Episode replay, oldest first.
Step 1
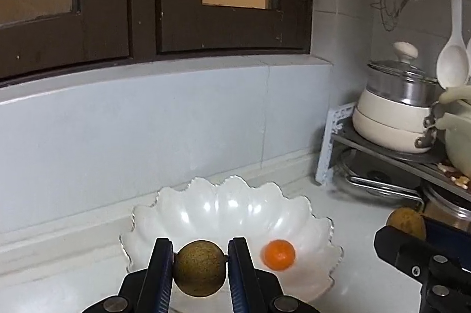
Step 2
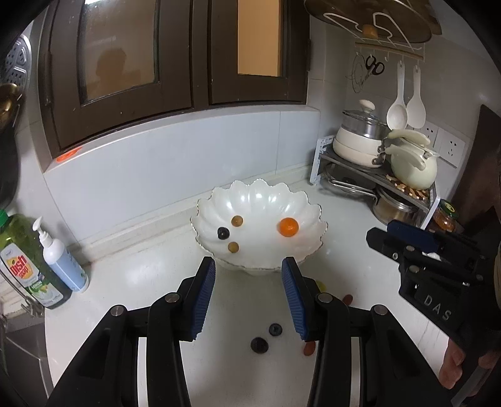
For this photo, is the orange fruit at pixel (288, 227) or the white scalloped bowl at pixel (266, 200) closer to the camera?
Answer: orange fruit
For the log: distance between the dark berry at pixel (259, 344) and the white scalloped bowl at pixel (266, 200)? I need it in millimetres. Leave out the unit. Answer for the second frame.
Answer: 355
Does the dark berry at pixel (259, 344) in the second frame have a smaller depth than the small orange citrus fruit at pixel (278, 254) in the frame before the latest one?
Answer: Yep.
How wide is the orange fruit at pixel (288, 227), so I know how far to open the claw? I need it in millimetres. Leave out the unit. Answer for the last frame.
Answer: 46
